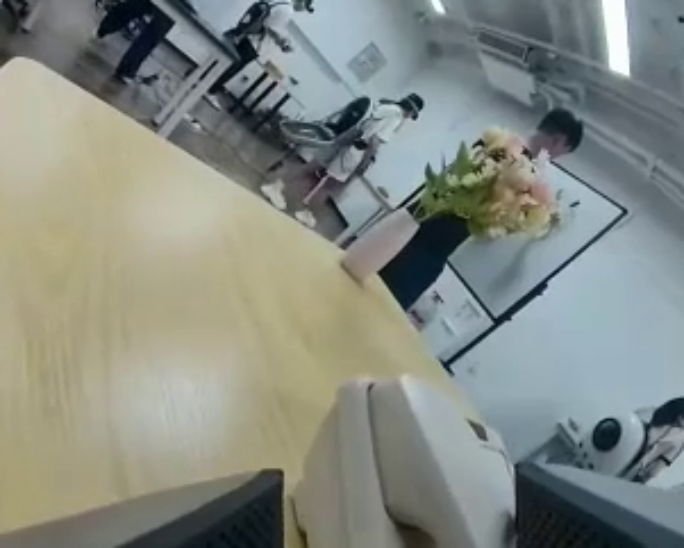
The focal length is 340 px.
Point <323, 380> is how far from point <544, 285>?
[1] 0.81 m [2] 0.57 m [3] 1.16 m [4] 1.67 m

[4] 1.67 m

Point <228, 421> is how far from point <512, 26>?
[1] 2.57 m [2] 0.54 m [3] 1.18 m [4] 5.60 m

[4] 5.60 m

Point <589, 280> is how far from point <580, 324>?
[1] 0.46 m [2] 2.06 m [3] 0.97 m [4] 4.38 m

[1] 0.46 m

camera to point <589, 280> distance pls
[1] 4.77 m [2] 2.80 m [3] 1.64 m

[2] 2.80 m

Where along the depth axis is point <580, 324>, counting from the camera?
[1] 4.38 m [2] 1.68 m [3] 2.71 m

[3] 2.71 m

